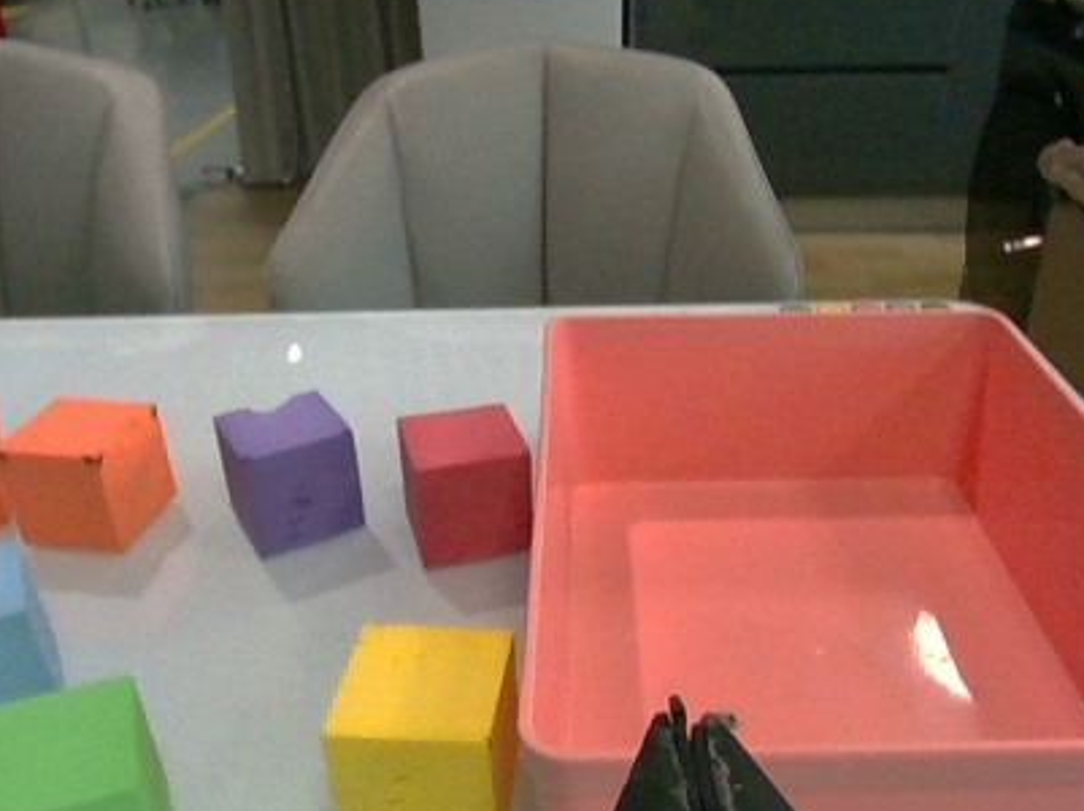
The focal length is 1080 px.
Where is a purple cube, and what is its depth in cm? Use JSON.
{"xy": [290, 455], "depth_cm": 56.1}
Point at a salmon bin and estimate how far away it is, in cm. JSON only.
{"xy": [855, 533], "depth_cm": 59.1}
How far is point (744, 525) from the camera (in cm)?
59.8
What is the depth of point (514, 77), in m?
1.06
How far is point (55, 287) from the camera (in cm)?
108.2
